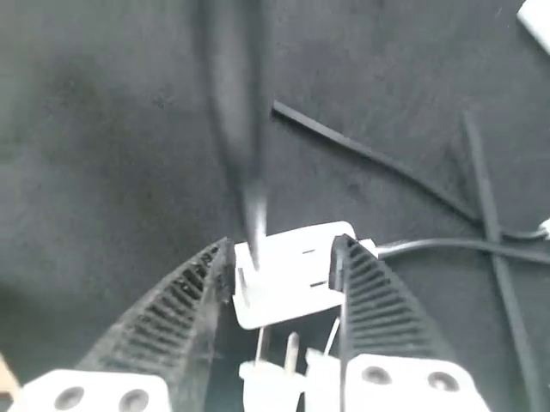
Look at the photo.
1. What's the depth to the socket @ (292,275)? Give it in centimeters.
14.4 cm
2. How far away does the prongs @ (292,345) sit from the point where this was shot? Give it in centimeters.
14.8 cm
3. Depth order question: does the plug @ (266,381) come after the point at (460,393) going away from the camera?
yes
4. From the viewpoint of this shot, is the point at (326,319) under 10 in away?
yes
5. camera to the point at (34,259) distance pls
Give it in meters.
0.159 m
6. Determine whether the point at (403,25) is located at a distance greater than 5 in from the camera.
yes
